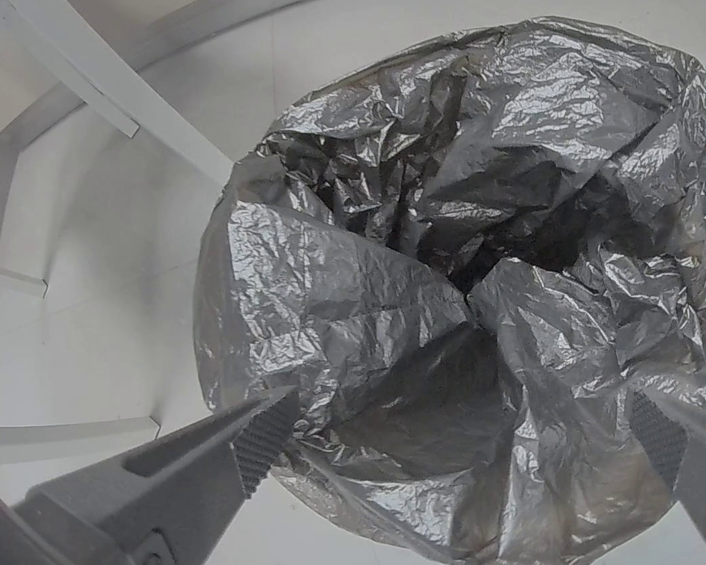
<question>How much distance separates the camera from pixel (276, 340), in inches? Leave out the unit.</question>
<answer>4.8</answer>
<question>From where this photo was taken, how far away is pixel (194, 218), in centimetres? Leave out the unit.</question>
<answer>49.5</answer>
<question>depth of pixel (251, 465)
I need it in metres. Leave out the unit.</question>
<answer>0.084</answer>
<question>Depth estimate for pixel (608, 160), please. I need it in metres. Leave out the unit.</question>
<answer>0.095</answer>
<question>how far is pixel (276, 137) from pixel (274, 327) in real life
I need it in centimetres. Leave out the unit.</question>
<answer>10.0</answer>
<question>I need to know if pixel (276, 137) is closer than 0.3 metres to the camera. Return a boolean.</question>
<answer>true</answer>
